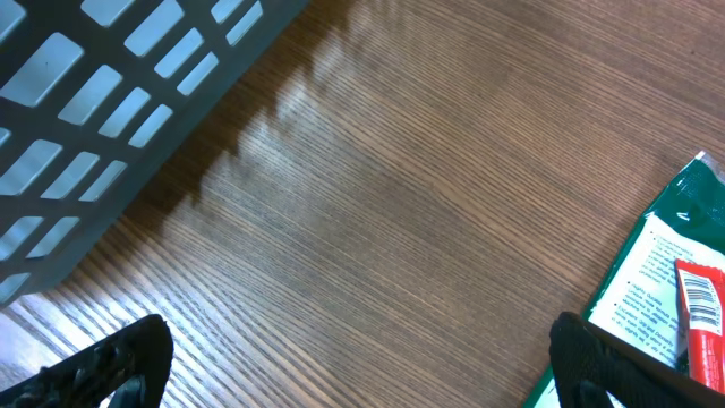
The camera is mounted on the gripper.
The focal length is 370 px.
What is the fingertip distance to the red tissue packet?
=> 215 mm
